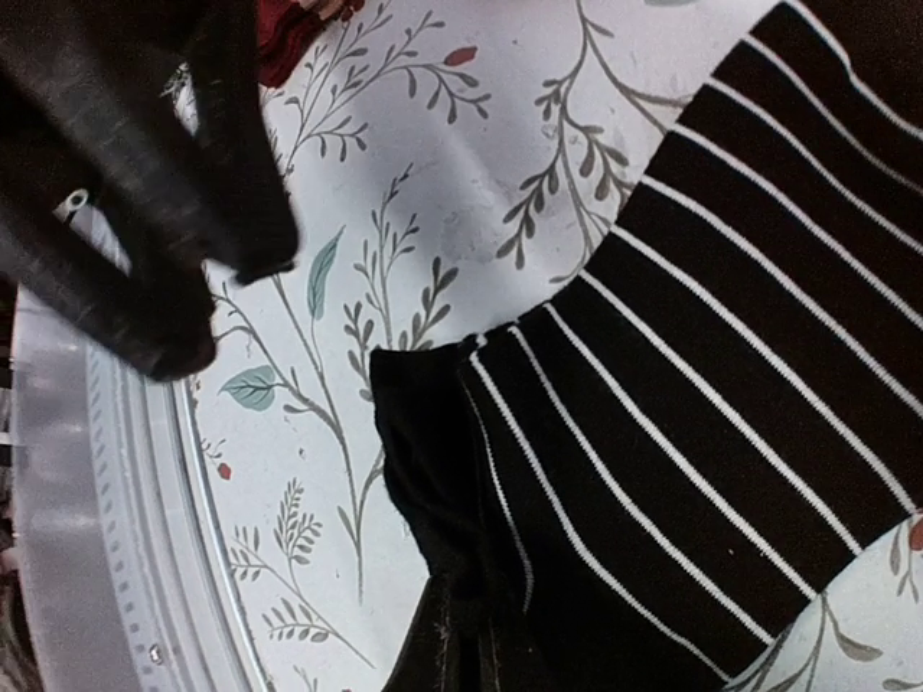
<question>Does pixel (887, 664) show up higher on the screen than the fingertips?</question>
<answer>no</answer>
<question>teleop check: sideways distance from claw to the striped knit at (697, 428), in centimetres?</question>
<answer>3.8 to the right</answer>
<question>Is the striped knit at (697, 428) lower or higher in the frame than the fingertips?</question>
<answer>higher</answer>
